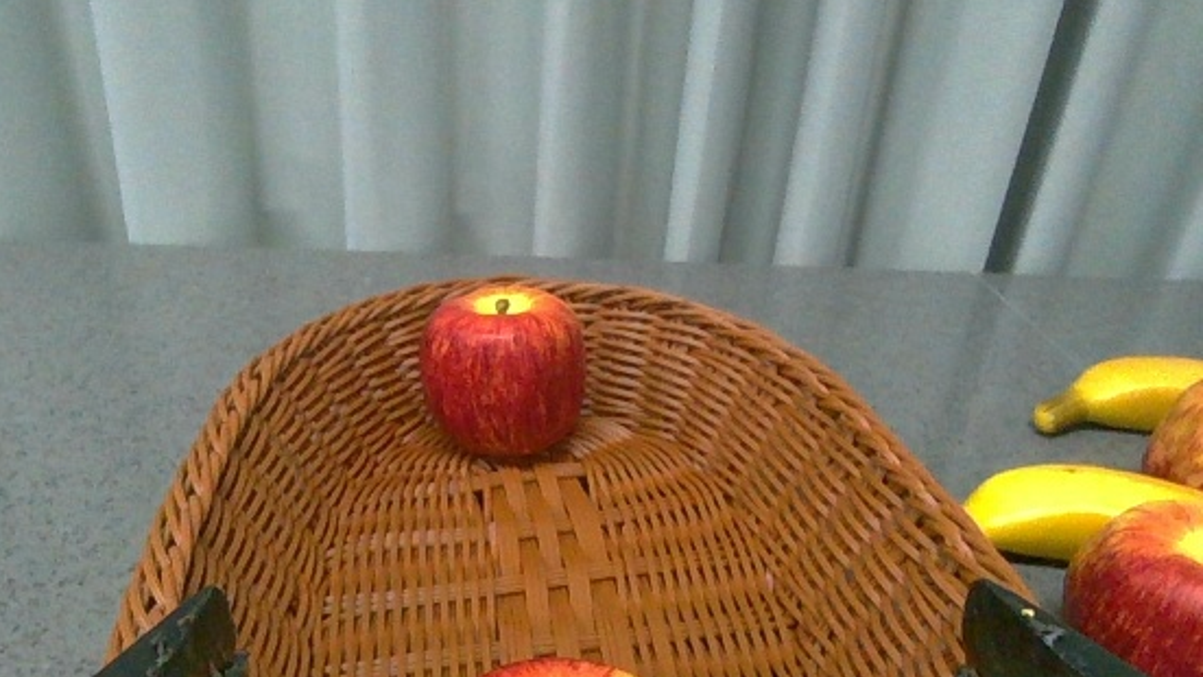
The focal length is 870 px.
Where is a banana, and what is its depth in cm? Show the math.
Position in the image: (1127, 389)
Edge pixels: (1117, 359), (1118, 426)
Apparent span = √((1118 - 1117)² + (426 - 359)²) = 67 px
Real span ≈ 3.5 cm
Distance from the camera = focal length × real span / apparent span = 870 × 3.5 / 67 = 45.4 cm
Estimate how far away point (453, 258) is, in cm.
66.1
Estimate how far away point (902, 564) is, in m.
0.270
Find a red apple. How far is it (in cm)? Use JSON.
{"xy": [1132, 595], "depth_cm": 25.8}
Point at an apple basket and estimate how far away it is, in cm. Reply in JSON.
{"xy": [734, 540], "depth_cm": 33.6}
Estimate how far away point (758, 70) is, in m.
0.616
